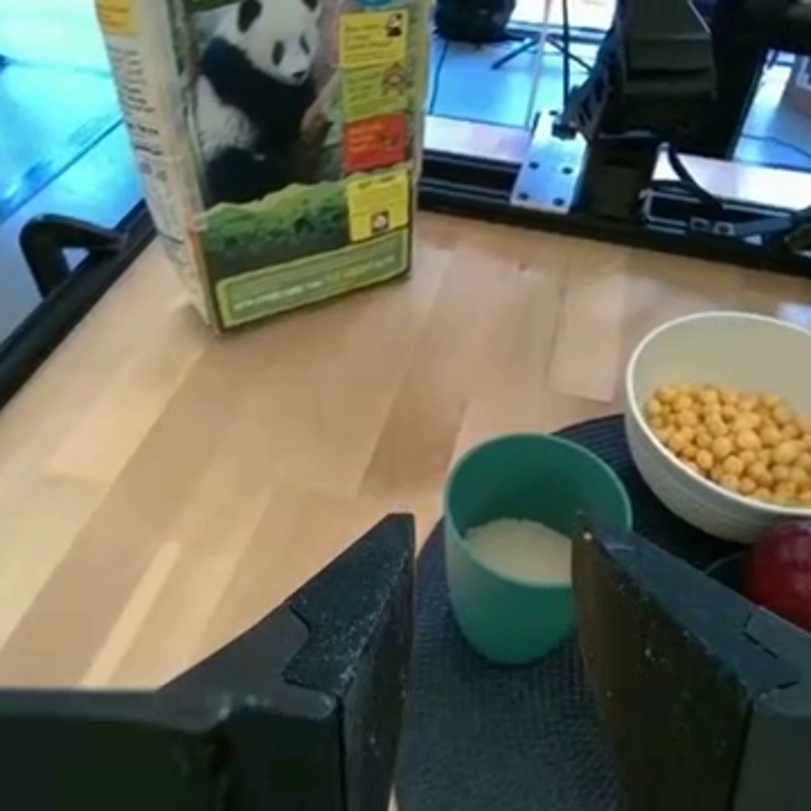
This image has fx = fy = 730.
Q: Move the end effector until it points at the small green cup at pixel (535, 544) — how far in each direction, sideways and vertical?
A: 1.8 inches to the right, then 5.4 inches down
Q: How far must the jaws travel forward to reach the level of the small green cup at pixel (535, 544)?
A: 9.3 inches
